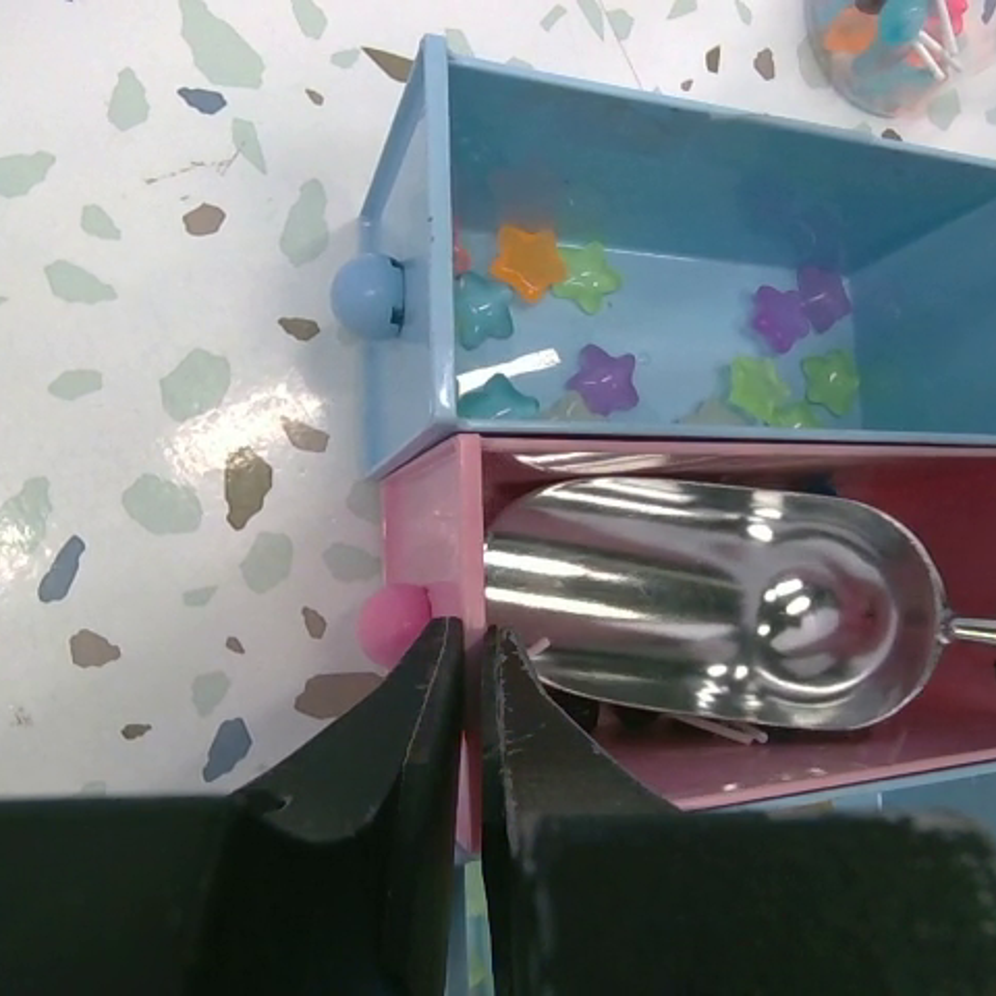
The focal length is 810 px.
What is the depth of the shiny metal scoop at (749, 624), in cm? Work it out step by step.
Real size ≈ 5.6 cm
Endpoints: (739, 719), (765, 490)
Size in the image = sqrt((765 - 739)^2 + (719 - 490)^2) = 230 px
Distance from the camera = focal length * real size / size in the image = 810 * 5.6 / 230 = 19.7 cm
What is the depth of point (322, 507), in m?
0.210
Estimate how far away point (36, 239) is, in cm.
19.1
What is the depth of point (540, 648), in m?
0.186
